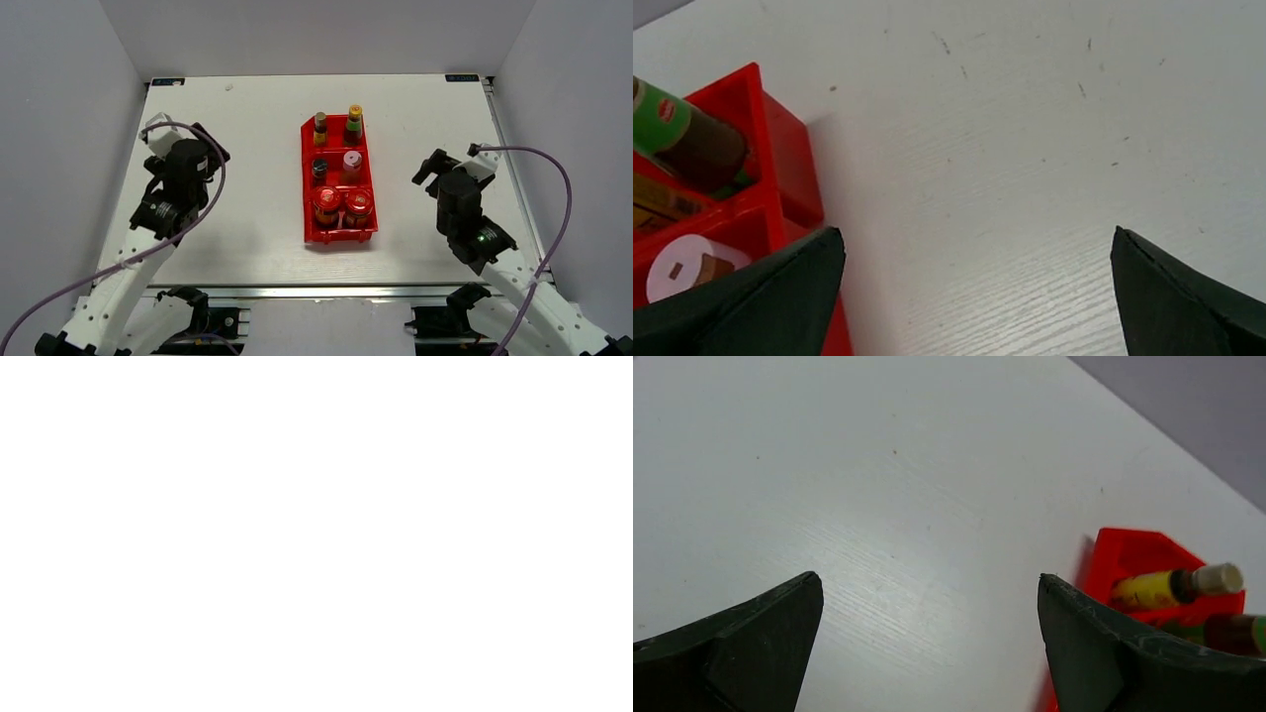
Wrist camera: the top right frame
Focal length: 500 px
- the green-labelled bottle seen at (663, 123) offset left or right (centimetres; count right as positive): -19.0
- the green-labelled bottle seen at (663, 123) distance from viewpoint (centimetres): 29.0
